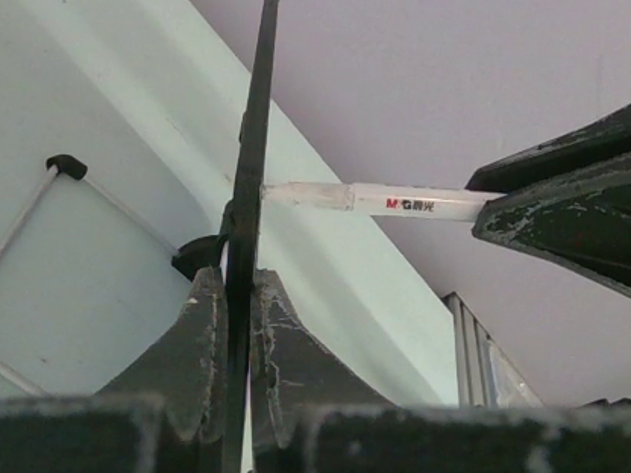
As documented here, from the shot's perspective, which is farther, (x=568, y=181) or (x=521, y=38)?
(x=521, y=38)

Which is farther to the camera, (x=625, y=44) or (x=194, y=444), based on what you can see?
(x=625, y=44)

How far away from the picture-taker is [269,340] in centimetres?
10.0

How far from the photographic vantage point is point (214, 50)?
27.26 inches

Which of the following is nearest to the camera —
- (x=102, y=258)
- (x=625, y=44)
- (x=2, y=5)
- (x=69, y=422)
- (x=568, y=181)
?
(x=69, y=422)

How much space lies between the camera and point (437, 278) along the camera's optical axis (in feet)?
2.905

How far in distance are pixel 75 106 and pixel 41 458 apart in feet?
1.418

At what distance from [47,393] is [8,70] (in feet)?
0.710

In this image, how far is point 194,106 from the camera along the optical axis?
1.883ft

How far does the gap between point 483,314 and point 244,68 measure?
452mm

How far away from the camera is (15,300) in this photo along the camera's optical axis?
0.297m

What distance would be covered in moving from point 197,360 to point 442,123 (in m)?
0.730

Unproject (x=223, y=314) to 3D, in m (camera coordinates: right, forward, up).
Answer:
(-0.016, 0.112, -0.013)

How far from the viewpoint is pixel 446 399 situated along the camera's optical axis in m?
0.653

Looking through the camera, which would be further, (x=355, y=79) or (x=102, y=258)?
(x=355, y=79)

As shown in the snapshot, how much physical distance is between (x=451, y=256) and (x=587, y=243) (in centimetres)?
65.8

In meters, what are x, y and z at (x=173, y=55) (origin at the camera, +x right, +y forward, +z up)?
(-0.136, 0.603, 0.173)

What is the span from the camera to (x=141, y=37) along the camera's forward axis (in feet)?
1.858

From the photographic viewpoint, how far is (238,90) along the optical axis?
0.689m

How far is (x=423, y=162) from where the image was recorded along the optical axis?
808 mm

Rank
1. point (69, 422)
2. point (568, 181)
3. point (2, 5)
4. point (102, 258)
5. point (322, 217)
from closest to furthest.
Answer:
1. point (69, 422)
2. point (568, 181)
3. point (102, 258)
4. point (2, 5)
5. point (322, 217)

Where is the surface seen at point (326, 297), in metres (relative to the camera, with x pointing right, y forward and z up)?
(0.008, 0.571, -0.052)

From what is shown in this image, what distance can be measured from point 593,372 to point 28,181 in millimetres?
800
